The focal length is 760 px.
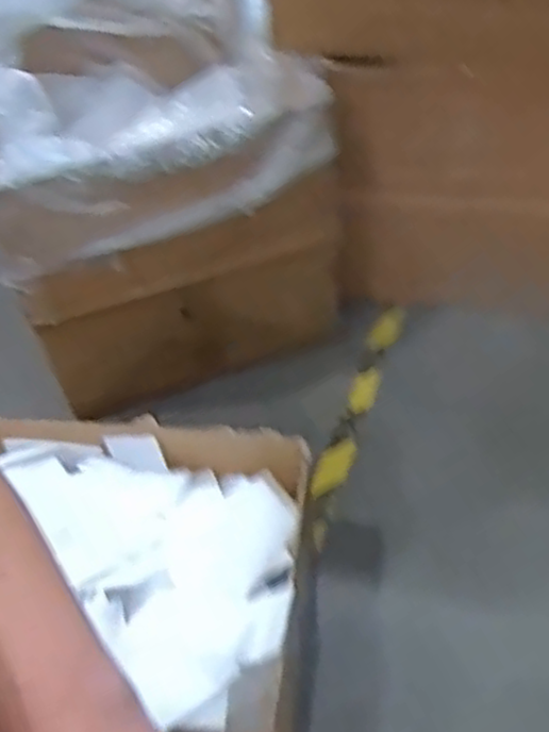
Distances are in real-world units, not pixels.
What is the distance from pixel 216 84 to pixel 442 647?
1.031m

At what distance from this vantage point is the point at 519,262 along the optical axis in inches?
55.00

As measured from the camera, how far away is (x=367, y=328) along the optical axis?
1530mm

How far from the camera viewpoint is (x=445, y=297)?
146.6 centimetres

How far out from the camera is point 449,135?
124.6cm

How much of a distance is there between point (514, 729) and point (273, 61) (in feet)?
3.541

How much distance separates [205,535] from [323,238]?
584mm

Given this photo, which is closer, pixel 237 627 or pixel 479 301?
pixel 237 627

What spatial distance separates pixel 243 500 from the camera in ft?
3.532

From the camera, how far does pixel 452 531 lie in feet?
4.197

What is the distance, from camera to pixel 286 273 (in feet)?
4.571

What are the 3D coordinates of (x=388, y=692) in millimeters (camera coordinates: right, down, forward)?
(166, 465, 1152)

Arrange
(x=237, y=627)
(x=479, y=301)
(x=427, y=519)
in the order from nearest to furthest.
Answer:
(x=237, y=627) < (x=427, y=519) < (x=479, y=301)

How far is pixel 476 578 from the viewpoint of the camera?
122.3 cm

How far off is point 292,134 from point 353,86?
172 mm

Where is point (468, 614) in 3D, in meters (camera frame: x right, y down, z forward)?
(0.294, 0.371, 1.190)

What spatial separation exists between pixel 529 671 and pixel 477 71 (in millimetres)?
908

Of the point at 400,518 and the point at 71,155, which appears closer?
the point at 71,155

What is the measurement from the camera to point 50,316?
4.144 feet

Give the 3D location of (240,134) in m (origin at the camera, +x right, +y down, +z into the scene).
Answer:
(-0.050, -0.345, 1.110)

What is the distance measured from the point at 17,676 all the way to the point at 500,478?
113.6 cm

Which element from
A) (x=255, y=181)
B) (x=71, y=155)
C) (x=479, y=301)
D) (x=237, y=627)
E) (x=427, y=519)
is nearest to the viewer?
(x=237, y=627)

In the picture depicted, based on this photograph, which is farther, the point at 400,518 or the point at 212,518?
the point at 400,518
